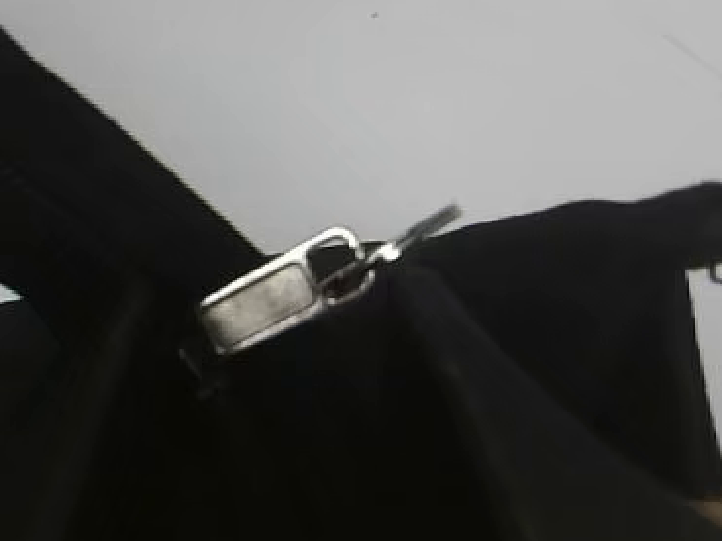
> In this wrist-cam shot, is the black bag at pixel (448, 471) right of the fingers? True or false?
True.
